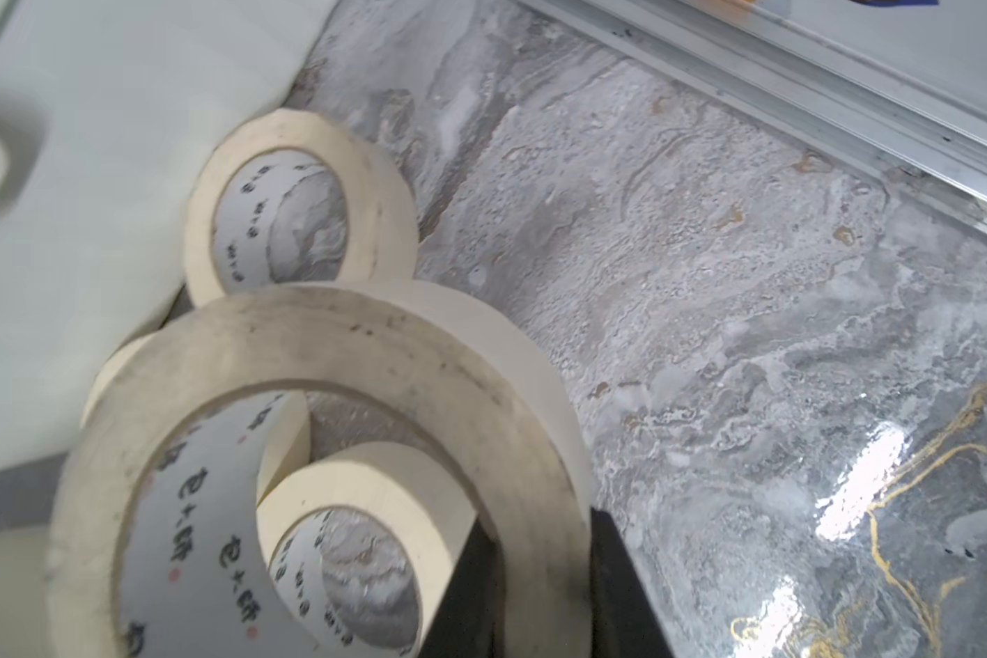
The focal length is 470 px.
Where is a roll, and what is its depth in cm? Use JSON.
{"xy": [283, 147], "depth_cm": 23.5}
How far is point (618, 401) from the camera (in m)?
0.22
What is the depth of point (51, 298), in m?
0.22
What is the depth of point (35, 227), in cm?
19.6
